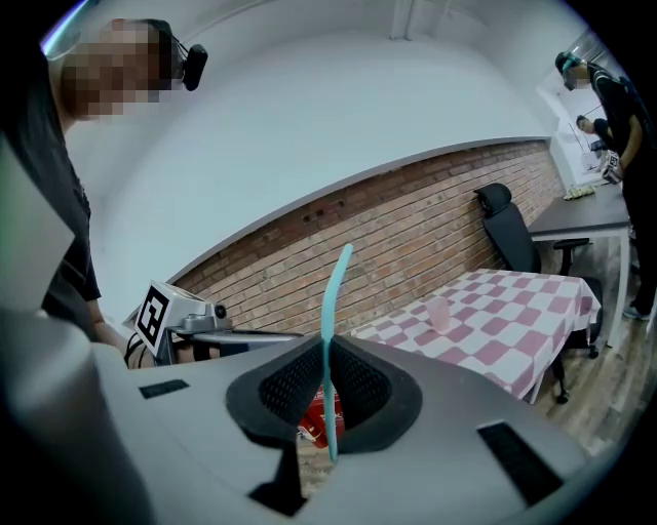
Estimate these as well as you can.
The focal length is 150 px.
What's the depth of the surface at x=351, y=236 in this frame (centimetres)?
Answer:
Approximately 77 cm.
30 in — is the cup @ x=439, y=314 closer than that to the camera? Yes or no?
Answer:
Yes.
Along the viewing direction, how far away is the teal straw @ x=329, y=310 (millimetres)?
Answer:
Approximately 110 mm.
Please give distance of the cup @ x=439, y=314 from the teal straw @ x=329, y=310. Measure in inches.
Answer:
Approximately 21 in.
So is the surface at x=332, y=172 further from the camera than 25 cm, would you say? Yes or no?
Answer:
Yes.
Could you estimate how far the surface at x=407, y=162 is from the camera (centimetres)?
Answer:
Approximately 67 cm.
